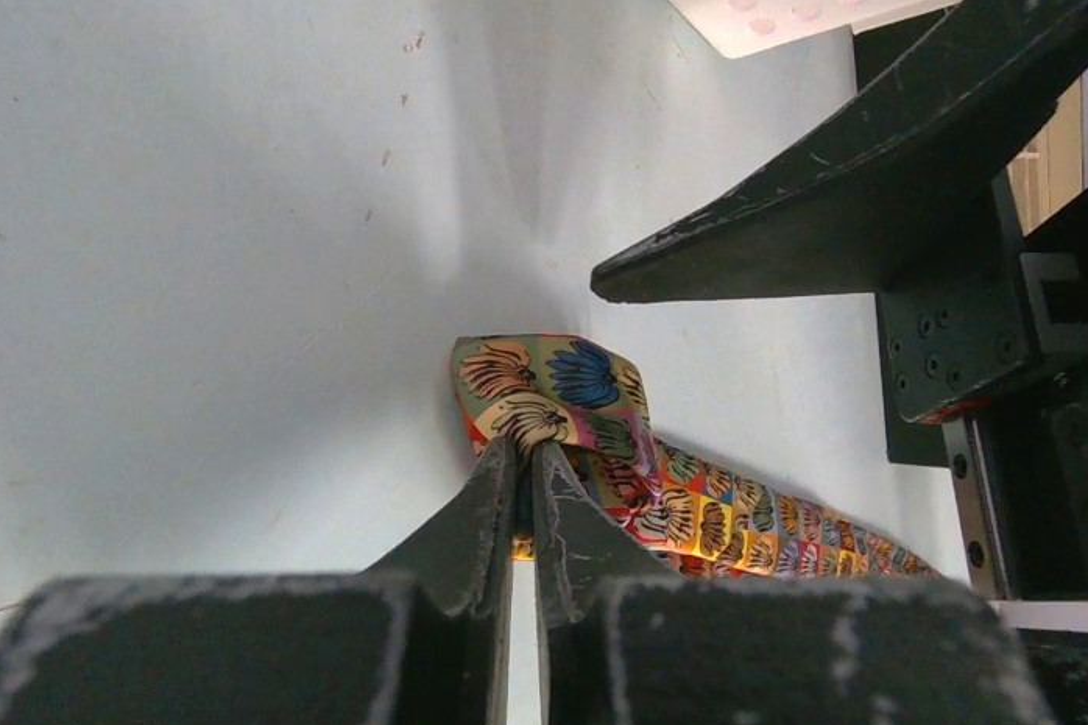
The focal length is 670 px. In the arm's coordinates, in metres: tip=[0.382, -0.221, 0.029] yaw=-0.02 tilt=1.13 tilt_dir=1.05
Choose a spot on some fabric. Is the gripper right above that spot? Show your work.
Fabric: at (546, 387)
Going straight down, the gripper lands at: (459, 447)
Offset right in the image ≈ 0.010 m
Offset up in the image ≈ 0.014 m
Image right, in the arm's axes = (cos(yaw), sin(yaw)) = (cos(-0.02), sin(-0.02)) = (1.000, -0.020)
Image up, in the arm's axes = (-sin(yaw), cos(yaw)) = (0.020, 1.000)
Move = offset right × image right + offset up × image up = 0.010 × (1.000, -0.020) + 0.014 × (0.020, 1.000) = (0.010, 0.014) m
Target = tip + move = (0.382, -0.221) + (0.010, 0.014) = (0.392, -0.207) m
Length of the move = √(0.010² + 0.014²) = 0.017 m
Lined up (within 0.02 m)? 0.017 < 0.02, so yes
